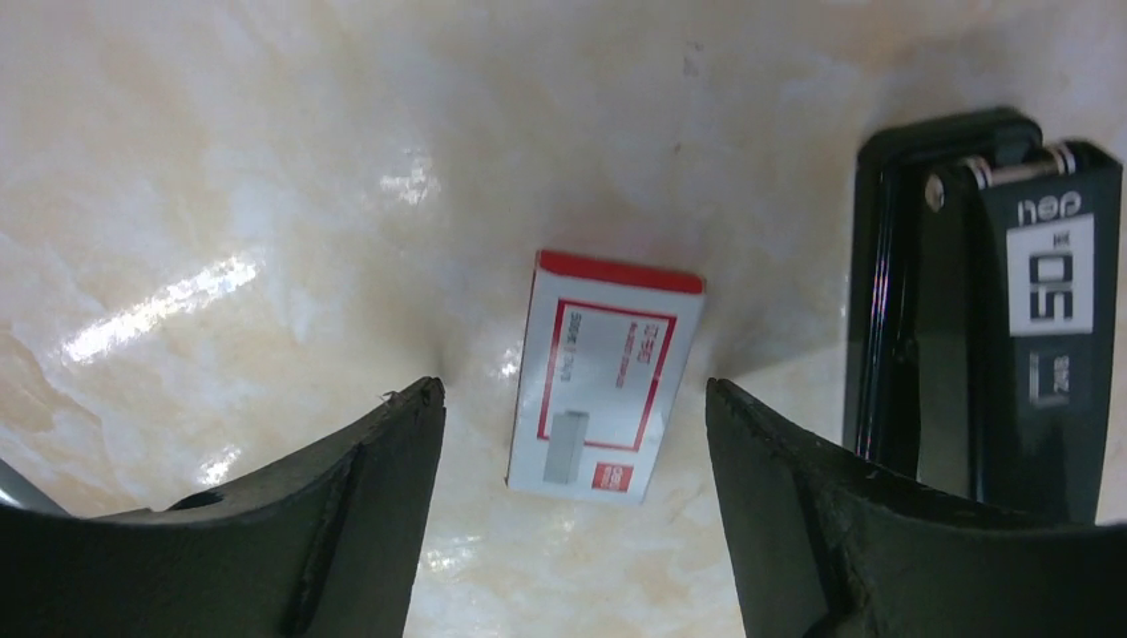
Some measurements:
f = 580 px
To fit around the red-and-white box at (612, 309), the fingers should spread 3.8 centimeters.
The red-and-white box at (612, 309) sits 12.9 centimeters from the camera.
